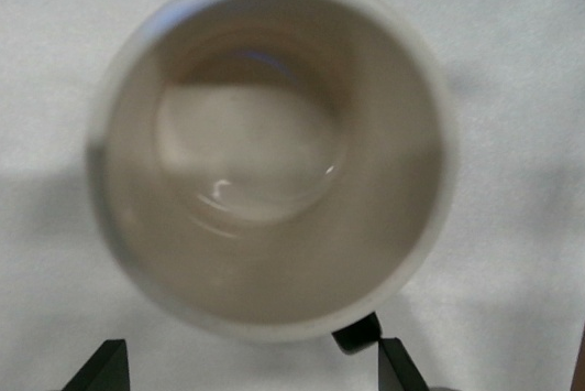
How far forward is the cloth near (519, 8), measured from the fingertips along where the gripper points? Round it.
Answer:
4 cm
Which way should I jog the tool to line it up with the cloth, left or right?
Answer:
right
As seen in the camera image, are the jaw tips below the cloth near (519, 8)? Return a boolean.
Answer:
true
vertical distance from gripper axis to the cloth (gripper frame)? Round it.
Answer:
14 cm up
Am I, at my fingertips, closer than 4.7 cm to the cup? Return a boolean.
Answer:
false
